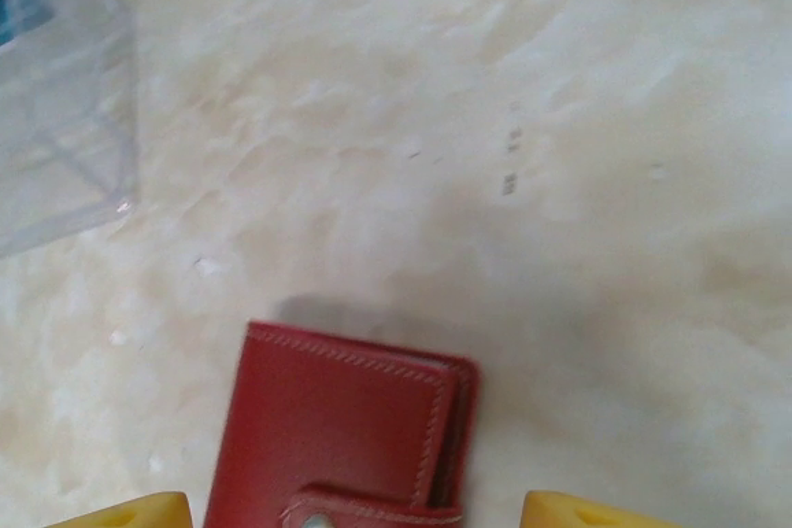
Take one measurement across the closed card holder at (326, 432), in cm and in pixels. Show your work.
True size: about 7.7 cm
Edge pixels: (214, 477), (461, 522)
Size in the image = sqrt((461 - 214)^2 + (522 - 477)^2) = 251 px
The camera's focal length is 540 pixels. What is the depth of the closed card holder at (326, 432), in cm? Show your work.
Depth = focal length * true size / size in the image = 540 * 7.7 / 251 = 16.6 cm
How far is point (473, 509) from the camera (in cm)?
15.6
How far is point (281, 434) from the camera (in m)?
0.160
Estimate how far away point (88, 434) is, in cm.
22.0
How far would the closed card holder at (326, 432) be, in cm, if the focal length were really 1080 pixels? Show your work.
Depth = focal length * true size / size in the image = 1080 * 7.7 / 251 = 33.1 cm
